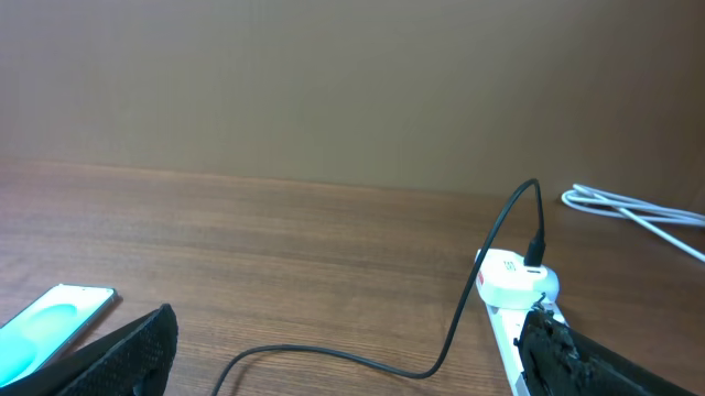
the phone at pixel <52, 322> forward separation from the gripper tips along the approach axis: 16.8 cm
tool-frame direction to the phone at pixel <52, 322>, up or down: down
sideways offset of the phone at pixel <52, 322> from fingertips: 26.8 cm to the left
